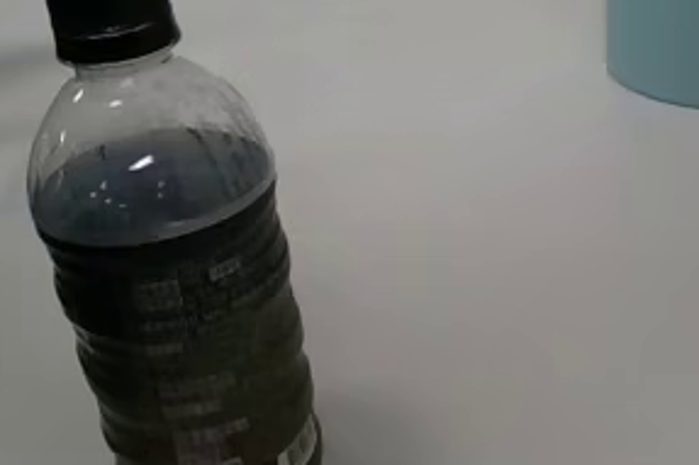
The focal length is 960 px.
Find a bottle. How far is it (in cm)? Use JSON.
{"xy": [157, 215], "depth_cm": 24.7}
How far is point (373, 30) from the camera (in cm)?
72.3
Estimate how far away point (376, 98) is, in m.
0.613
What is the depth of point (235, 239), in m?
0.261
